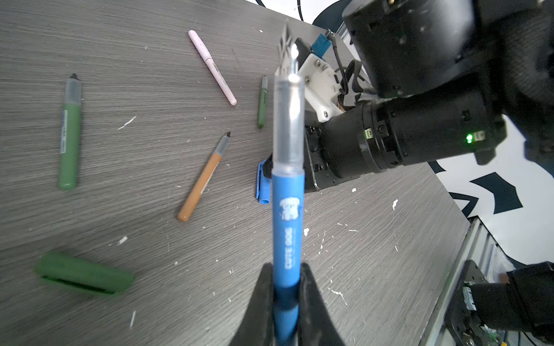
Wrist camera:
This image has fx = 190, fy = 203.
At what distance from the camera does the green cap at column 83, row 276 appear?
about 138 millimetres

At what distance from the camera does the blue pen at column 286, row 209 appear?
about 63 millimetres

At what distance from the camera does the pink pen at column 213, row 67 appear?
about 302 millimetres

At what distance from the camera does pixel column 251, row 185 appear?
about 250 millimetres

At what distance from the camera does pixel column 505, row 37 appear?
about 92 millimetres

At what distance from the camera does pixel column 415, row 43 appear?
about 94 millimetres

